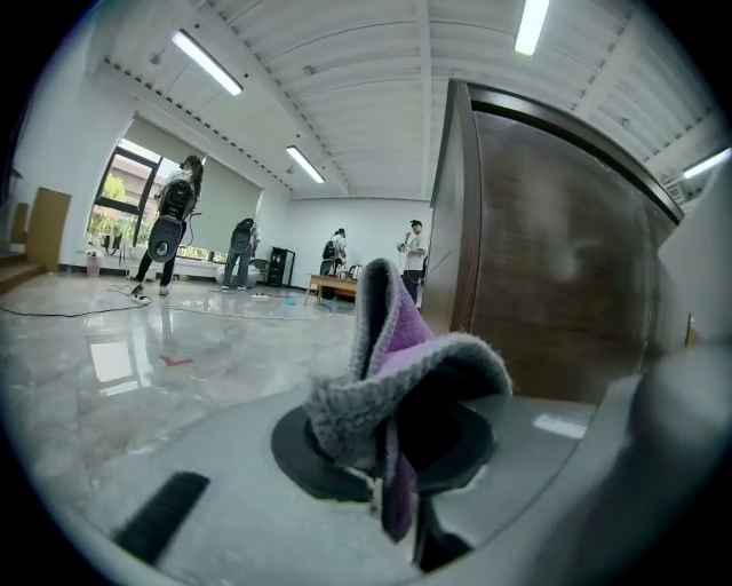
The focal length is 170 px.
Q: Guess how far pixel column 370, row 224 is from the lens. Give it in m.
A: approximately 4.25 m
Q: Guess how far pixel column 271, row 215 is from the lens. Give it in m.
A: approximately 4.17 m
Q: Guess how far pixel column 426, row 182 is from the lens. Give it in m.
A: approximately 3.20 m
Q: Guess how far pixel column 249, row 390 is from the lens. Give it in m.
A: approximately 0.47 m
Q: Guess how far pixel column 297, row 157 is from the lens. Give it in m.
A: approximately 2.55 m
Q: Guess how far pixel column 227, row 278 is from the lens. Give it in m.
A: approximately 2.54 m
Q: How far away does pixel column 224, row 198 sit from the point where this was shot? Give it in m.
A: approximately 2.92 m
